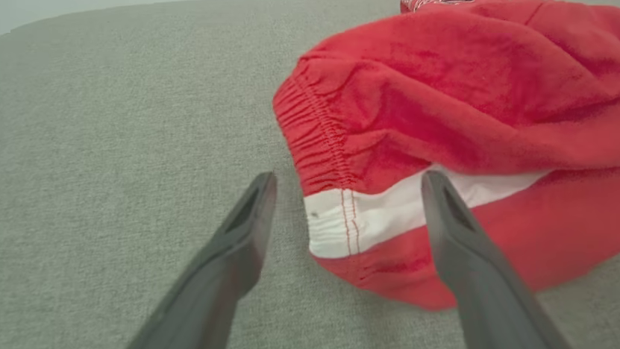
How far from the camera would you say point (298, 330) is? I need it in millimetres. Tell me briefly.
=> Close to 146 millimeters.
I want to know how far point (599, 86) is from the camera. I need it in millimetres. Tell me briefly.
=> About 172 millimeters from the camera.
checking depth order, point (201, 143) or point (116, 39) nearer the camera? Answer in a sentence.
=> Point (201, 143) is nearer.
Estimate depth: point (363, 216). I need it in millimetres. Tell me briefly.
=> Somewhere near 133 millimeters.
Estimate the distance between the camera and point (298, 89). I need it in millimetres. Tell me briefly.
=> 143 millimeters from the camera.
